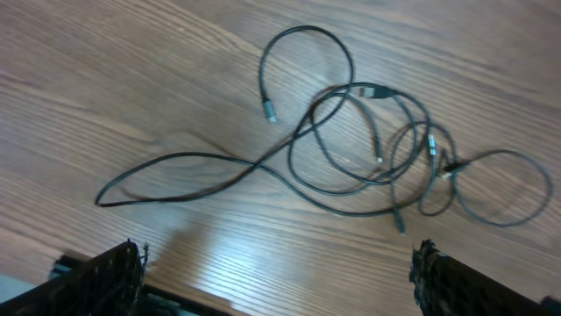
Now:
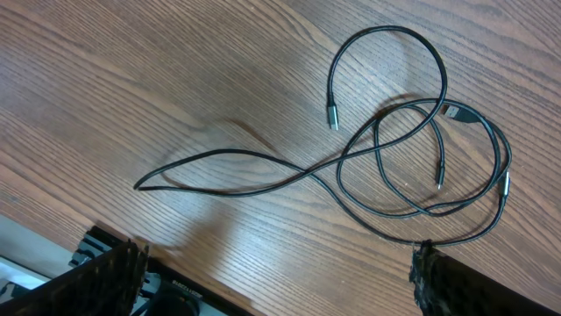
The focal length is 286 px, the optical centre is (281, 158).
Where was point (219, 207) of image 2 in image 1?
[183, 213]
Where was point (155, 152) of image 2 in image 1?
[113, 170]
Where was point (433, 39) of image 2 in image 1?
[340, 33]
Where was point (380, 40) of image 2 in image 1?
[296, 40]
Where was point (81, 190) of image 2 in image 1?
[45, 221]
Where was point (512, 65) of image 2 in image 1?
[408, 44]
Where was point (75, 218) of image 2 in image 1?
[43, 251]
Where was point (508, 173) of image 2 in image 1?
[432, 136]
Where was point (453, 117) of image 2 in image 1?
[372, 96]
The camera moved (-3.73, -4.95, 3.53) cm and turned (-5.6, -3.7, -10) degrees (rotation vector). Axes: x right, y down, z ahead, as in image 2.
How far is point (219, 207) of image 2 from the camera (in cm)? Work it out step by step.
Match in image 1: (183, 213)
Lens distortion: small
With the camera's turn undone = (183, 213) rotated by (5.6, 3.7, 10) degrees = (199, 168)
Parallax in y = 168 - 207 = -39 px
Pixels from centre = 168 - 158 = 10 px
Depth = (focal length * move down - pixels from centre * move ahead) / parallax = (286 * (-4.95) - 10 * 3.53) / (-39) = (-1415.7 - 35.3) / (-39) = -1451 / (-39) = 37.2 cm
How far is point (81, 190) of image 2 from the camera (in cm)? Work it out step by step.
Match in image 1: (45, 221)
Lens distortion: small
With the camera's turn undone = (45, 221) rotated by (5.6, 3.7, 10) degrees = (72, 152)
Parallax in y = 152 - 190 = -38 px
Pixels from centre = 152 - 158 = -6 px
Depth = (focal length * move down - pixels from centre * move ahead) / parallax = (286 * (-4.95) - (-6) * 3.53) / (-38) = (-1415.7 - (-21.18)) / (-38) = -1394.52 / (-38) = 36.7 cm
